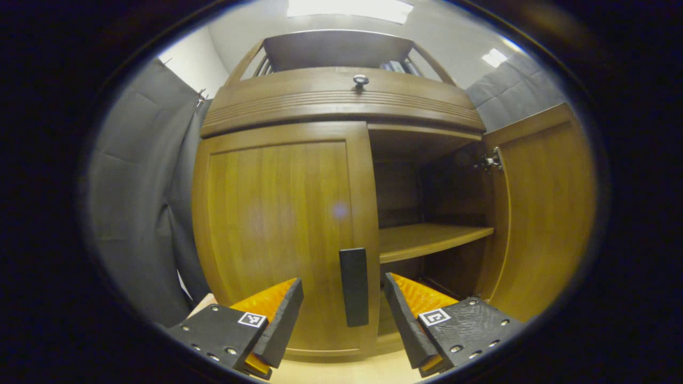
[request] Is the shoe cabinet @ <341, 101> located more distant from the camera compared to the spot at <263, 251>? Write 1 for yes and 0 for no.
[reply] 1
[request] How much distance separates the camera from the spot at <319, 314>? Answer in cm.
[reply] Roughly 22.8 cm.
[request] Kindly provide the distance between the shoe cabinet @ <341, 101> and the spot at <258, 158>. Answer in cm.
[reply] approx 18.9 cm
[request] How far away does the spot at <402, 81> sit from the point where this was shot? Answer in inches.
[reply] The depth is 11.8 in.
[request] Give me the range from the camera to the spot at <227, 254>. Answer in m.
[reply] Roughly 0.221 m.
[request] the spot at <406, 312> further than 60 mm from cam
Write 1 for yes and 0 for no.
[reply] 1
